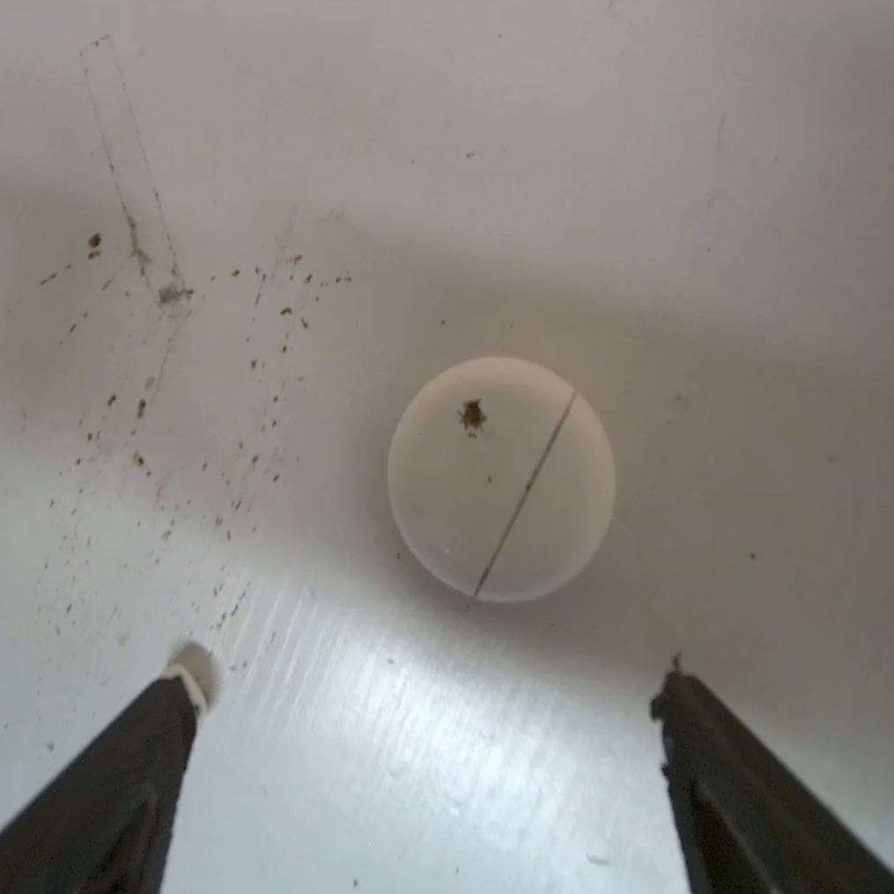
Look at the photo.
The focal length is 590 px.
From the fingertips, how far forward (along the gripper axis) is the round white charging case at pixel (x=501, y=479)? Something like 0.040 m.
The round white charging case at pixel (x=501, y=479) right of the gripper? Yes
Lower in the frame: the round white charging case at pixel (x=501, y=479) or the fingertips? The fingertips are lower in the frame.
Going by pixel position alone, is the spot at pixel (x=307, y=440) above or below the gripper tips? The spot at pixel (x=307, y=440) appears above the gripper tips in the frame.
